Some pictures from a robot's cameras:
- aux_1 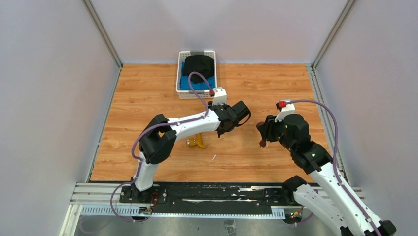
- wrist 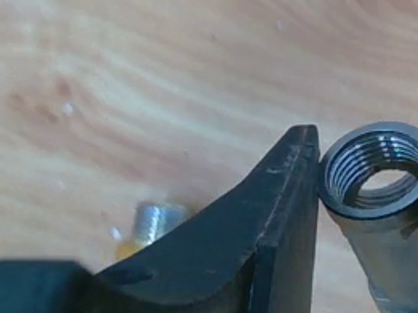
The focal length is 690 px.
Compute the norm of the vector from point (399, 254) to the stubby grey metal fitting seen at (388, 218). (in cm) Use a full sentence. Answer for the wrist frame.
Between point (399, 254) and the stubby grey metal fitting seen at (388, 218), the distance is 1.4 centimetres.
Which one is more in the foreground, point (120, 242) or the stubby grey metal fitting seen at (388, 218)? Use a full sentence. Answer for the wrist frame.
Between point (120, 242) and the stubby grey metal fitting seen at (388, 218), the one that comes first in depth is the stubby grey metal fitting seen at (388, 218).
